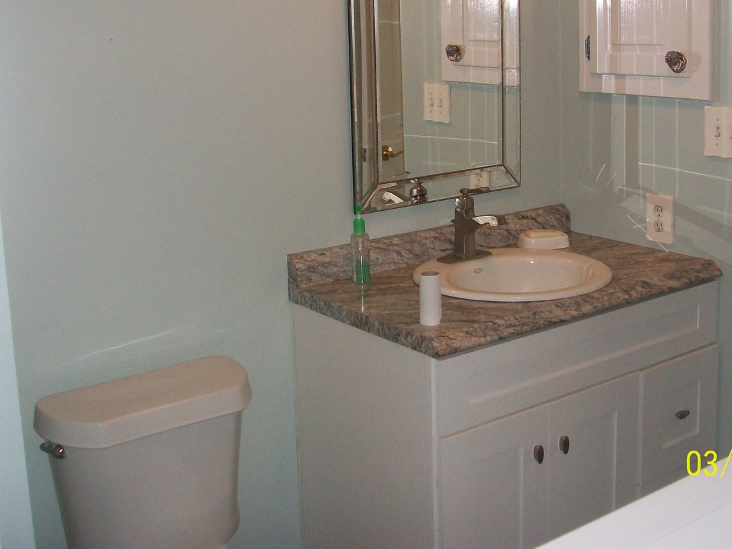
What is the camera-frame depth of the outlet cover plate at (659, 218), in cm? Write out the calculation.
Opposite edges: (660, 194), (659, 243)
True span across the view ≈ 12.8 cm
Span in pixels = sqrt((660 - 659)^2 + (243 - 194)^2) = 49 px
Focal length ≈ 1000 px
Depth = focal length * true span / span in pixels = 1000 * 12.8 / 49 = 261.2 cm
